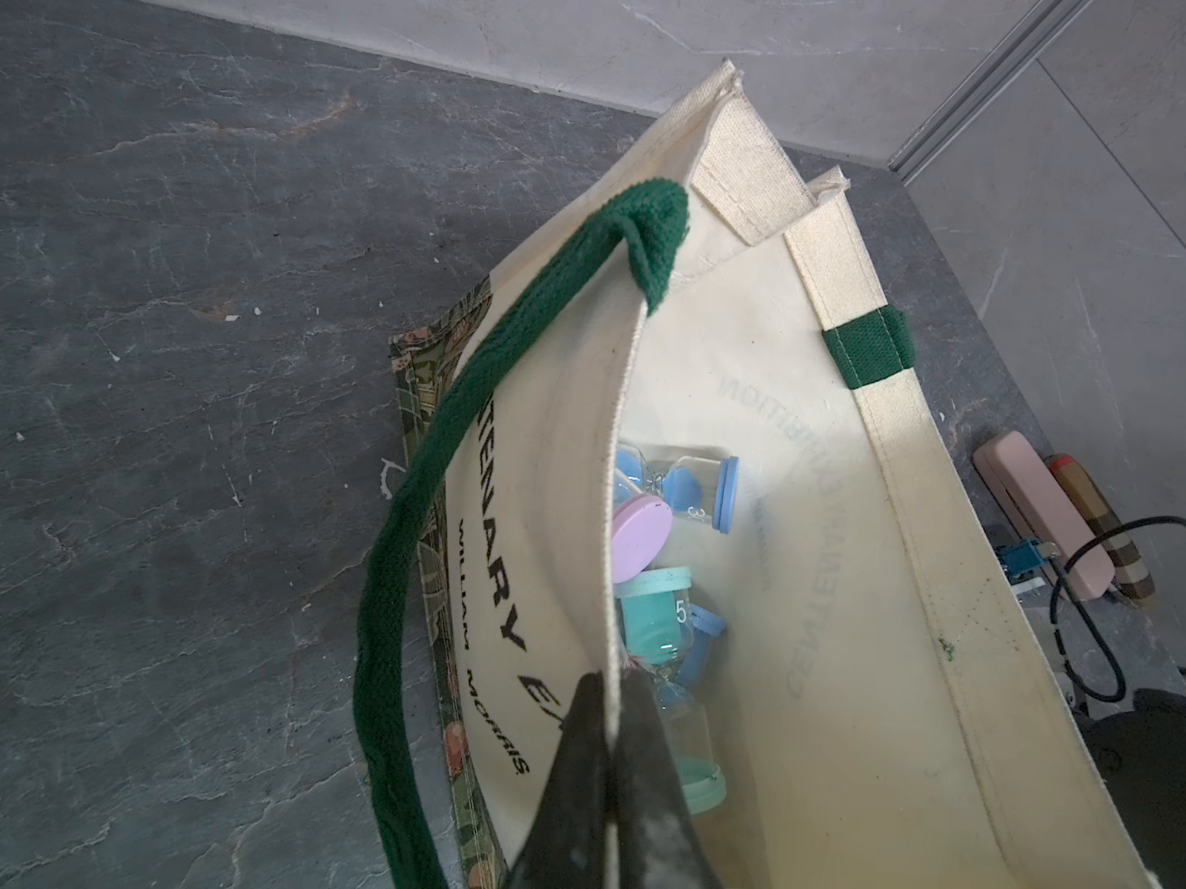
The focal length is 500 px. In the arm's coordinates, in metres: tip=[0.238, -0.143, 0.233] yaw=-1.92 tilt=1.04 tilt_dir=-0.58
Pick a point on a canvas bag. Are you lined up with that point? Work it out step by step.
Canvas bag: at (899, 751)
Where the gripper would land, going straight down: (464, 729)
Gap right in the picture ≈ 0.171 m
Gap up in the picture ≈ -0.009 m
Picture right, in the arm's axes = (cos(yaw), sin(yaw)) = (cos(-1.92), sin(-1.92)) = (-0.342, -0.940)
Picture up, in the arm's axes = (-sin(yaw), cos(yaw)) = (0.940, -0.342)
Move = gap right · picture right + gap up · picture up = 0.171 · (-0.342, -0.940) + (-0.009) · (0.940, -0.342) = (-0.067, -0.158) m
Target = tip + move = (0.238, -0.143) + (-0.067, -0.158) = (0.171, -0.301) m
Distance to move = √((-0.067)² + (-0.158)²) = 0.172 m
Lined up (within 0.02 m)? 0.172 ≥ 0.02, so no
